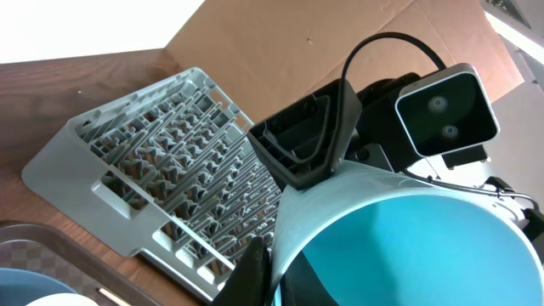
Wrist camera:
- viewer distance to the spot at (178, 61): 893 millimetres
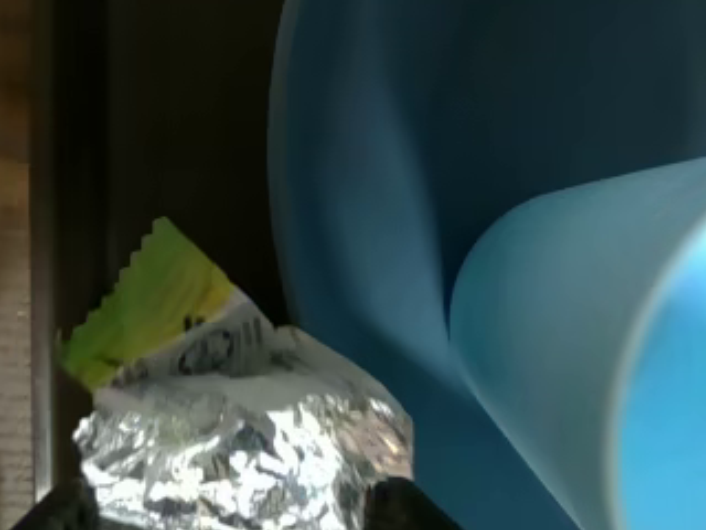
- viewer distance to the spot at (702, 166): 110 millimetres
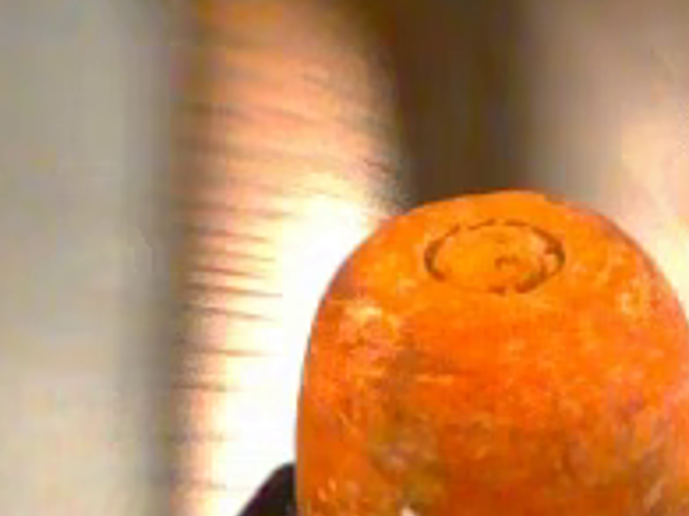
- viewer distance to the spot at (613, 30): 148 millimetres
